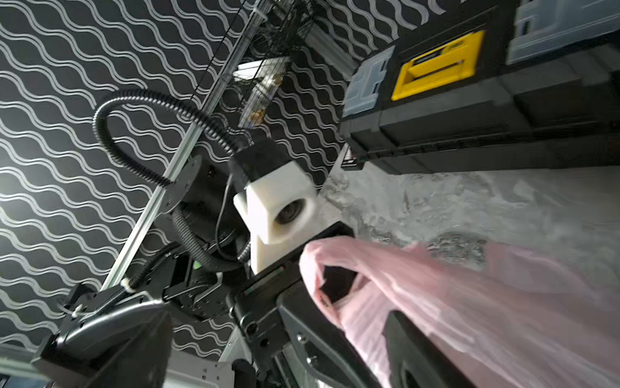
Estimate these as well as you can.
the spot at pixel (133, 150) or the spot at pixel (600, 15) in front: the spot at pixel (600, 15)
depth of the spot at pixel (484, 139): 391 mm
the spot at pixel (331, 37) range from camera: 765 mm
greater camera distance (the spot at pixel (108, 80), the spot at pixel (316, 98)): the spot at pixel (316, 98)
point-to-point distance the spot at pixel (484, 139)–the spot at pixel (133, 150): 687 mm
